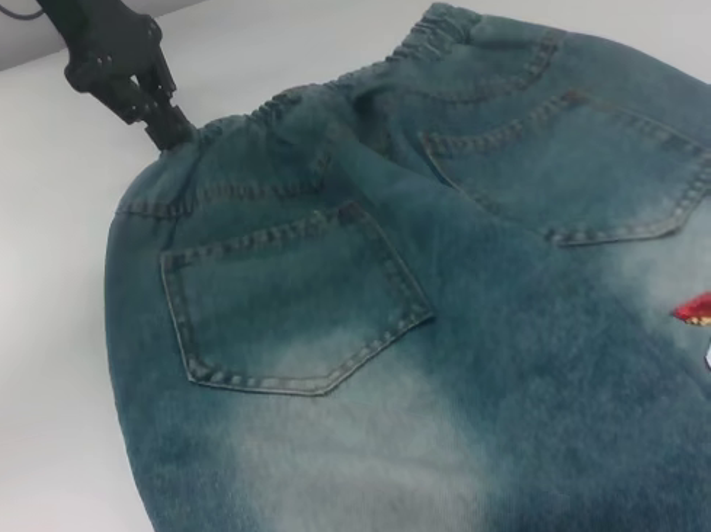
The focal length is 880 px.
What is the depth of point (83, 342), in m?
0.462
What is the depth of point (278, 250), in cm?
47.8
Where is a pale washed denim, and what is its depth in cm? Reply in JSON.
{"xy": [412, 385], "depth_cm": 37.6}
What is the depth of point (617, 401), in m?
0.336
